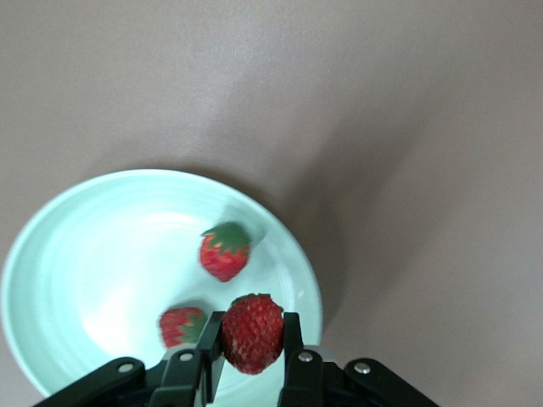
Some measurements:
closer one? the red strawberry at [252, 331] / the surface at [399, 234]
the red strawberry at [252, 331]
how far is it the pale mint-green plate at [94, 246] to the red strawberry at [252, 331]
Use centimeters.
13.7 centimeters
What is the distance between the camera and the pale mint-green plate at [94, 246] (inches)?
8.4 inches
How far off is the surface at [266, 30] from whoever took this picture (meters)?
0.187 meters
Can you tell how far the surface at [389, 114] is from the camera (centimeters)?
19.9 centimeters
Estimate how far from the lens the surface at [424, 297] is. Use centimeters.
23.1 centimeters
